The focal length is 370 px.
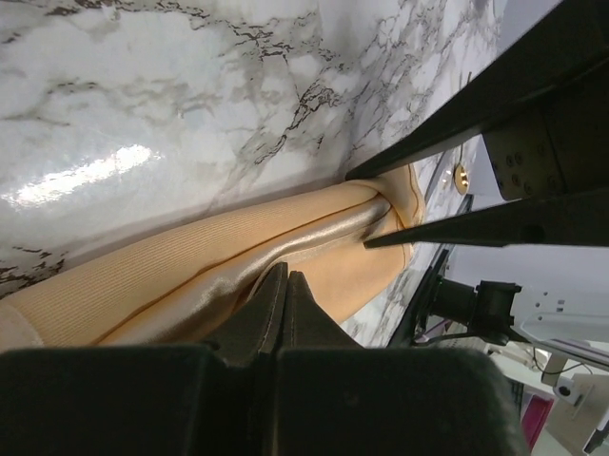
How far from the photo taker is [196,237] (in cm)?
10.9

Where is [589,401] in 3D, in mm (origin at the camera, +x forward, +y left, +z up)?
(793, -607, -363)

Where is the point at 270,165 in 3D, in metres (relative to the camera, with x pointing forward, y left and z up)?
(0.143, 0.014, 0.026)

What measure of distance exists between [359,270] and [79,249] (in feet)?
0.486

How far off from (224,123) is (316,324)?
6.8cm

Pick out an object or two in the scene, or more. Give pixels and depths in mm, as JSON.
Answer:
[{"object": "napkin", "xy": [162, 275], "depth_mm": 100}]

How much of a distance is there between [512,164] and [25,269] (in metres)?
0.197

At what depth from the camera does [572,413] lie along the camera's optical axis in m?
0.846

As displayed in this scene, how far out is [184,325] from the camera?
0.103 meters

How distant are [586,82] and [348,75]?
0.096 metres

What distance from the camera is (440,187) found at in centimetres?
47.6

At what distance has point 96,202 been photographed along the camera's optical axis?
0.086m

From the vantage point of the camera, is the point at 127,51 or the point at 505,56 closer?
the point at 127,51

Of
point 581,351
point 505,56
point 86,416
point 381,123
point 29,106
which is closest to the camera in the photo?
point 86,416

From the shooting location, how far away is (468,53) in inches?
16.79

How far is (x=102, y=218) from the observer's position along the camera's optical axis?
8.8 cm

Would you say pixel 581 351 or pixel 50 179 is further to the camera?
pixel 581 351

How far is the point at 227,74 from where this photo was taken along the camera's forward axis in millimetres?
112
